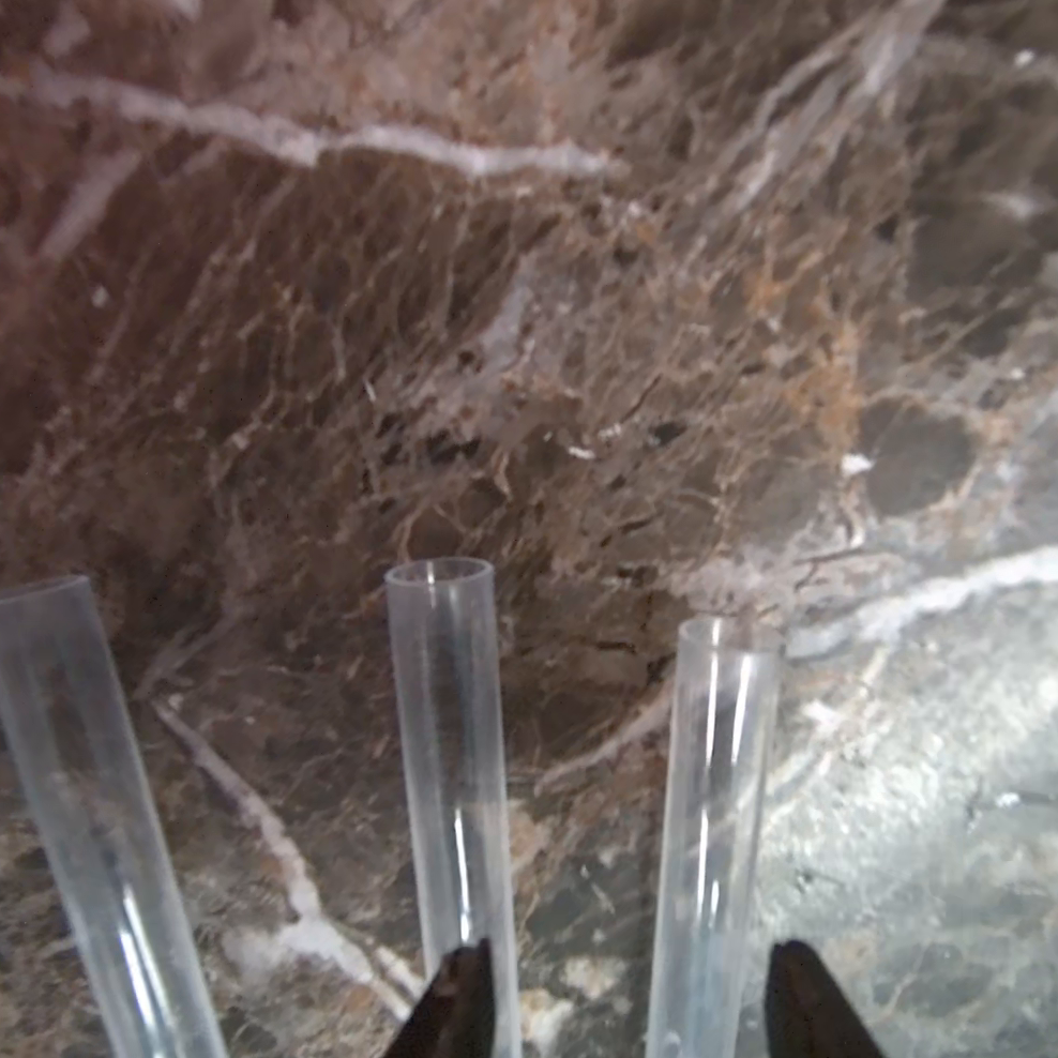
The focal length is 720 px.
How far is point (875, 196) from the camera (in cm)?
9.9
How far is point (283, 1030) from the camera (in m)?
0.13
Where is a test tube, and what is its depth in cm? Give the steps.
Pixel: (726, 674)
Edges: (656, 921), (747, 931)
Size in the image = sqrt((747 - 656)^2 + (931 - 921)^2) = 92 px
True size: about 1.6 cm
Depth = focal length * true size / size in the image = 720 * 1.6 / 92 = 12.5 cm
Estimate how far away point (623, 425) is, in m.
0.11
